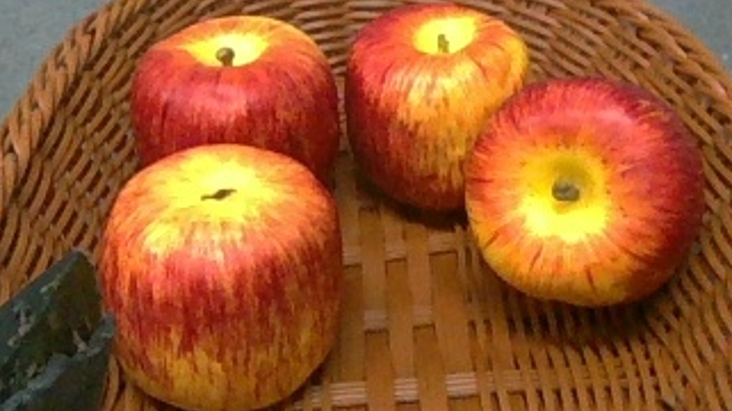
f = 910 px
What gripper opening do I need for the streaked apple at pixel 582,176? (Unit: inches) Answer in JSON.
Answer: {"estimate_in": 2.7}
